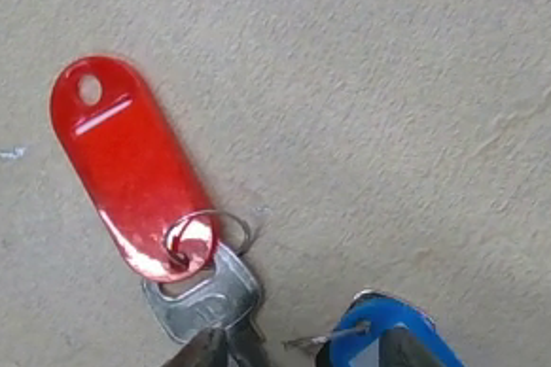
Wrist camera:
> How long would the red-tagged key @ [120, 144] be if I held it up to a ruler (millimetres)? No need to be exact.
49 mm
